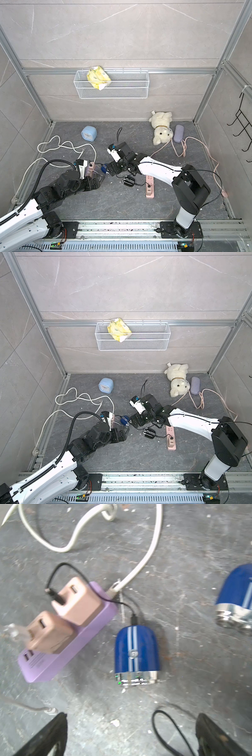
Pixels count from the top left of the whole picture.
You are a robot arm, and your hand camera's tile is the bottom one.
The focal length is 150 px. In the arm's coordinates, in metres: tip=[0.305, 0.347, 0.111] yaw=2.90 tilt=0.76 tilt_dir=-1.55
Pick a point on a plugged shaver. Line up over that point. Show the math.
Plugged shaver: at (136, 653)
Where the gripper would land: (152, 699)
Error right in the picture ≈ -0.013 m
Error up in the picture ≈ 0.049 m
Picture right, in the arm's axes = (cos(yaw), sin(yaw)) = (cos(2.90), sin(2.90)) = (-0.971, 0.239)
Picture up, in the arm's axes = (-sin(yaw), cos(yaw)) = (-0.239, -0.971)
Move = error right × picture right + error up × picture up = -0.013 × (-0.971, 0.239) + 0.049 × (-0.239, -0.971) = (0.001, -0.051) m
New position = tip + move = (0.305, 0.347) + (0.001, -0.051) = (0.306, 0.296) m
Length of the move = √(0.001² + (-0.051)²) = 0.051 m
Lined up to begin with (within 0.02 m)? 0.051 ≥ 0.02, so no
